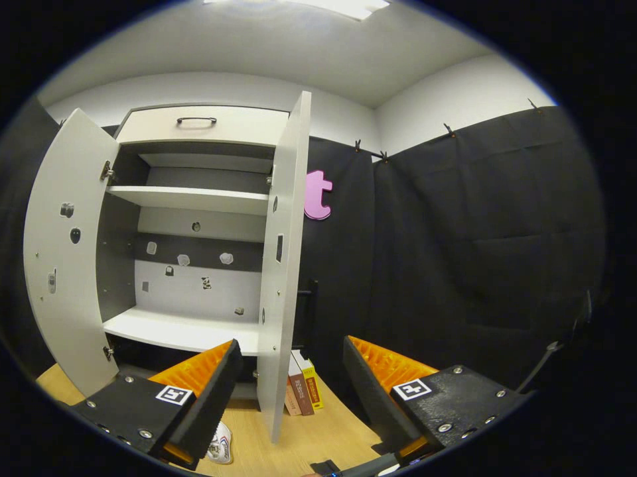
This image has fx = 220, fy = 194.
- How much distance lies between the point at <222, 297> and the point at <365, 116>, point to point, in inches? Leave out the unit.
= 65.7
- how far the point at <312, 399> from the point at <129, 170>
Measure in inches. Leave out the unit.
= 40.7
- What's the distance between the point at <421, 133> and the point at <405, 303>, in inches? Leave out the unit.
= 42.3
- How far does the point at <421, 133> lie from the point of view of this shot, in inches? Leave out the unit.
= 39.7
